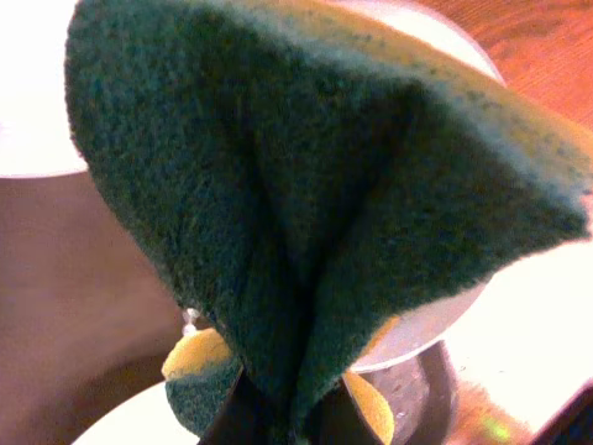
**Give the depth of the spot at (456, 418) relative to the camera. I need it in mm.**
That's 304 mm.

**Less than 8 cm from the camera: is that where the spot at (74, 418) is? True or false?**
False.

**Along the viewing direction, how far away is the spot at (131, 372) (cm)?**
Roughly 20.8 cm from the viewpoint.

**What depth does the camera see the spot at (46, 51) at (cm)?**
Approximately 17.8 cm.

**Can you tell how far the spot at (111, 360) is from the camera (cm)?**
The depth is 20.3 cm.

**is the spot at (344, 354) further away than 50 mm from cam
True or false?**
True.

